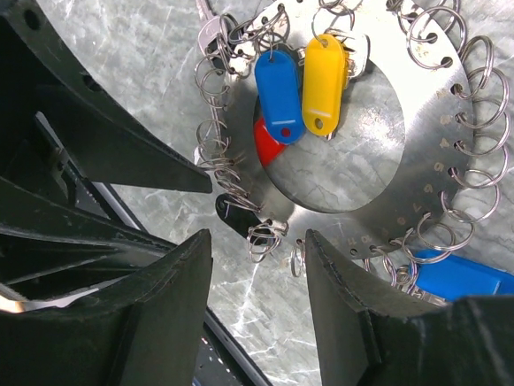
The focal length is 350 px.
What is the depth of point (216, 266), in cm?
27.5
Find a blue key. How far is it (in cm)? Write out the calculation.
Pixel: (277, 78)
Edge pixels: (272, 52), (289, 143)
Apparent size = sqrt((289 - 272)**2 + (143 - 52)**2) = 93 px
Real size ~ 4.8 cm
Distance from the camera = focal length * real size / apparent size = 350 * 4.8 / 93 = 18.1 cm
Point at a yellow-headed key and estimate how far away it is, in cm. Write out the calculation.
Pixel: (326, 56)
Edge pixels: (322, 136), (327, 35)
Apparent size = sqrt((327 - 322)**2 + (136 - 35)**2) = 101 px
Real size ~ 4.8 cm
Distance from the camera = focal length * real size / apparent size = 350 * 4.8 / 101 = 16.6 cm
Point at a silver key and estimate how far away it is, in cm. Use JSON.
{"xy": [208, 19], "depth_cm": 21.0}
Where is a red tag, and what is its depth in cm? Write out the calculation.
Pixel: (269, 149)
Edge pixels: (254, 131), (275, 157)
Apparent size = sqrt((275 - 254)**2 + (157 - 131)**2) = 33 px
Real size ~ 2.0 cm
Distance from the camera = focal length * real size / apparent size = 350 * 2.0 / 33 = 21.2 cm
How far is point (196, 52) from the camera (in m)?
0.225
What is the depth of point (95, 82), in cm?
16.6
